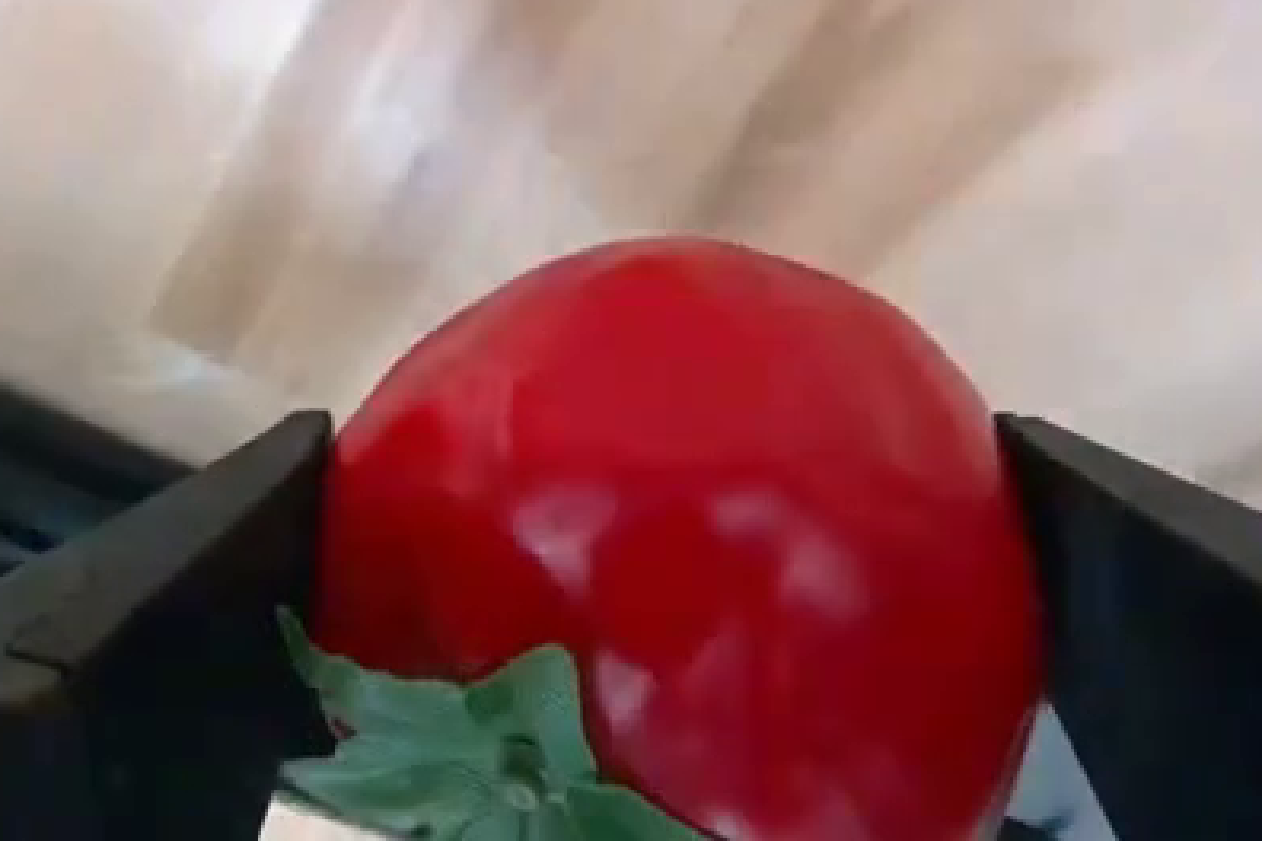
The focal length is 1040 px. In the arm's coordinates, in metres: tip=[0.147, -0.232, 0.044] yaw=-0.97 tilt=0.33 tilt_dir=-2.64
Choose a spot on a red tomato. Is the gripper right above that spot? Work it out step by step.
Red tomato: at (680, 530)
Going straight down, the gripper lands at: (654, 164)
Offset right in the picture ≈ 0.000 m
Offset up in the picture ≈ 0.021 m, ignoring height (the point only appears below the landing spot because of the viewpoint)
Picture right, in the arm's axes = (cos(yaw), sin(yaw)) = (cos(-0.97), sin(-0.97)) = (0.565, -0.825)
Picture up, in the arm's axes = (-sin(yaw), cos(yaw)) = (0.825, 0.565)
Move = offset right * picture right + offset up * picture up = 0.000 * (0.565, -0.825) + 0.021 * (0.825, 0.565) = (0.017, 0.012) m
New position = tip + move = (0.147, -0.232) + (0.017, 0.012) = (0.164, -0.220) m
Length of the move = sqrt(0.017^2 + 0.012^2) = 0.021 m
Lined up (within 0.02 m)? 0.021 >= 0.02, so no
